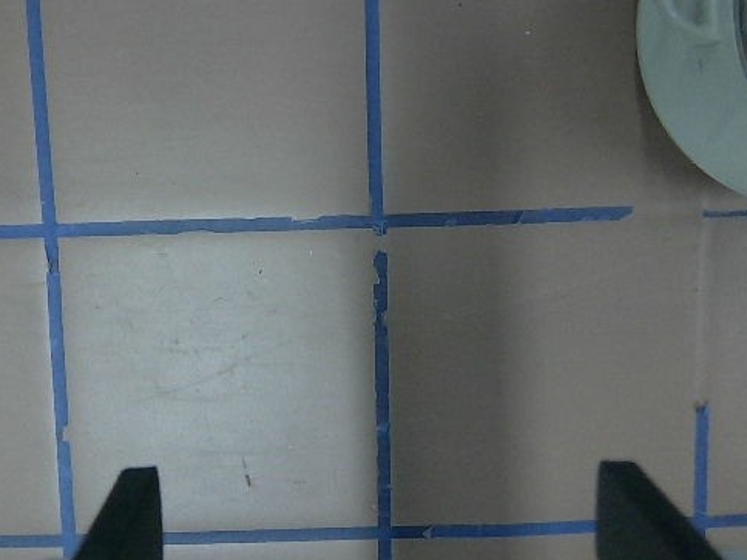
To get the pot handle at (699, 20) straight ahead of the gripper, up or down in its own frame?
Up.
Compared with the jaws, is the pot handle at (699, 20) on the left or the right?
Right.
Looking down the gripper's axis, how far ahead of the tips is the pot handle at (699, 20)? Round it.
Approx. 0.26 meters.
